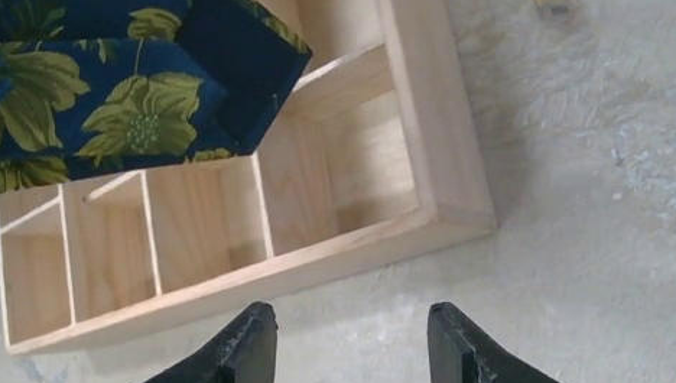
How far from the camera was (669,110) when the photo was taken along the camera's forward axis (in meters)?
0.23

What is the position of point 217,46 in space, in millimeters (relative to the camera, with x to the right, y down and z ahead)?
(-36, -43, 194)

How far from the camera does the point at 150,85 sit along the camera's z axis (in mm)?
182

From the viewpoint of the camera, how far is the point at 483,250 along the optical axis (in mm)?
262

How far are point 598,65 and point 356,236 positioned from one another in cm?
11.4

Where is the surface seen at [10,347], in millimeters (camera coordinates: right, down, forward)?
(-199, 95, 379)

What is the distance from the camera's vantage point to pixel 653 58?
0.23 meters

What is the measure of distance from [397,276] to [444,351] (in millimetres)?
163

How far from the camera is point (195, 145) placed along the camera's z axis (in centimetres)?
19.8

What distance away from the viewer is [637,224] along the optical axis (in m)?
0.23

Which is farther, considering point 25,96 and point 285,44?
point 285,44

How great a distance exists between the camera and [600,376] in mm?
227

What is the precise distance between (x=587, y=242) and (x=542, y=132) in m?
0.05

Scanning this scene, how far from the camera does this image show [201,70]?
19.1 centimetres

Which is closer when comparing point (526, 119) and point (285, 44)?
point (285, 44)

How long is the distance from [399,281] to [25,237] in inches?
10.35

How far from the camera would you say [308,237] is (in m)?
0.28

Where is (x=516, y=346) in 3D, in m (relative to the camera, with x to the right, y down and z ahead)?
(0.072, 0.063, 0.248)

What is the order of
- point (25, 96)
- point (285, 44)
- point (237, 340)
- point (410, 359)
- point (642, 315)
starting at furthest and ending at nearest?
point (410, 359) → point (642, 315) → point (285, 44) → point (25, 96) → point (237, 340)

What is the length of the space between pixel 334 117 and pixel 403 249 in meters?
0.09

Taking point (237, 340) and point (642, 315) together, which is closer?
point (237, 340)

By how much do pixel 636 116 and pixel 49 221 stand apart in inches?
13.32

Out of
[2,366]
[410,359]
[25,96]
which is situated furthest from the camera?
[2,366]
